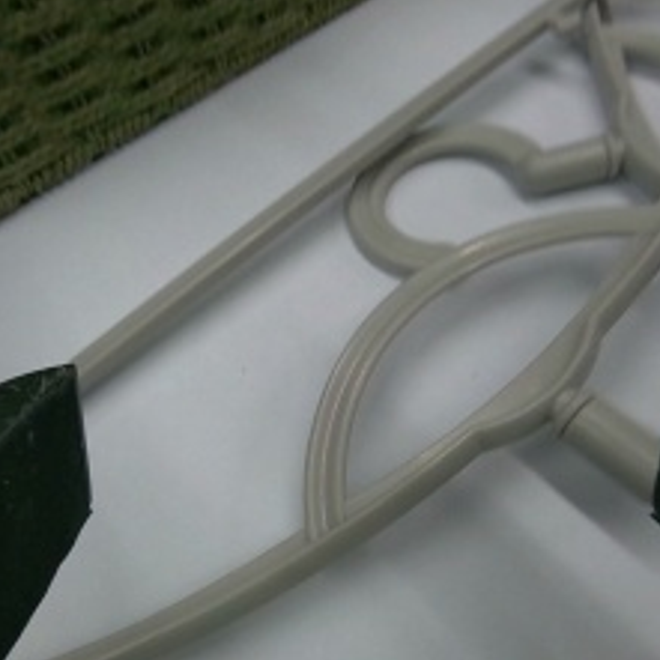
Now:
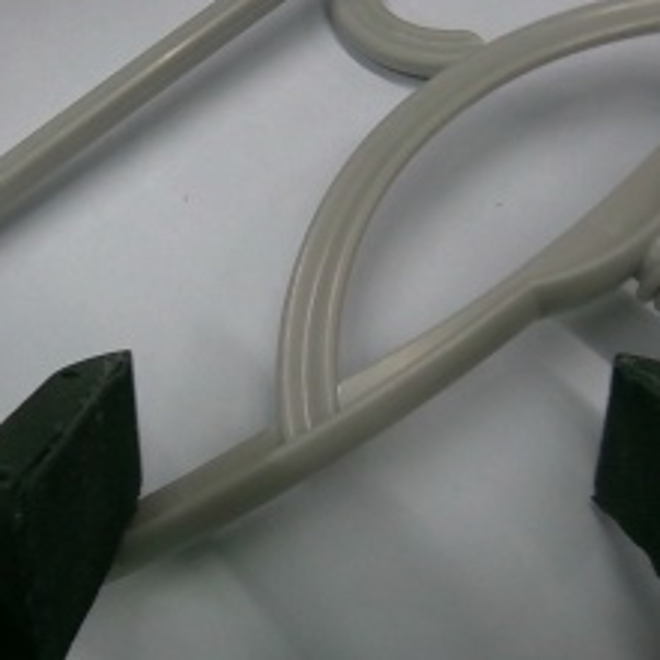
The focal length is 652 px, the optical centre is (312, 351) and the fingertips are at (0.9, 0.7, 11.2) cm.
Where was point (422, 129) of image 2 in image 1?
[403, 322]
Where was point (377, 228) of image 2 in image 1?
[375, 387]
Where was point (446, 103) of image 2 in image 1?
[420, 302]
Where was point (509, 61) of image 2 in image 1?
[463, 270]
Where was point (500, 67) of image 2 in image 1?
[457, 275]
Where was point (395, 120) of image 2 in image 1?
[385, 316]
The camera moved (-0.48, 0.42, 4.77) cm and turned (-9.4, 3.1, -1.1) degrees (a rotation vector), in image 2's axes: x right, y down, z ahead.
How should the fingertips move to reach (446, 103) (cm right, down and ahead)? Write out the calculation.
Same point in image 1: (420, 302)
Lens distortion: small
With the camera's turn undone = (420, 302) rotated by (9.4, -3.1, 1.1) degrees = (388, 195)
Shift in y = 195 - 103 = 92 px
Pixels from centre = 195 - 351 = -156 px
Depth = (focal length * move down - pixels from centre * move ahead) / shift = (652 * 0.42 - (-156) * 4.77) / 92 = (273.84 - (-744.12)) / 92 = 1017.96 / 92 = 11.1 cm
Right of the camera = (x - centre x) * depth / focal length = (446 - 312) * 11.1 / 652 = 2.3 cm
Down from the camera = (y - centre y) * depth / focal length = (103 - 351) * 11.1 / 652 = -4.2 cm
From the fingertips = (right, down, depth) - fingertips = (2.3, -4.2, 11.1) - (0.9, 0.7, 11.2) = (1.4, -4.9, -0.1) cm
If I closed now, would that point be between the fingertips? no
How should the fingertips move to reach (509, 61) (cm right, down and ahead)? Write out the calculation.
Same point in image 1: (463, 270)
Lens distortion: small
With the camera's turn undone = (463, 270) rotated by (9.4, -3.1, 1.1) degrees = (433, 162)
Shift in y = 162 - 61 = 101 px
Pixels from centre = 162 - 351 = -189 px
Depth = (focal length * move down - pixels from centre * move ahead) / shift = (652 * 0.42 - (-189) * 4.77) / 101 = (273.84 - (-901.53)) / 101 = 1175.37 / 101 = 11.6 cm
Right of the camera = (x - centre x) * depth / focal length = (509 - 312) * 11.6 / 652 = 3.5 cm
Down from the camera = (y - centre y) * depth / focal length = (61 - 351) * 11.6 / 652 = -5.2 cm
From the fingertips = (right, down, depth) - fingertips = (3.5, -5.2, 11.6) - (0.9, 0.7, 11.2) = (2.6, -5.9, 0.4) cm
If I closed now, would that point be between the fingertips? no
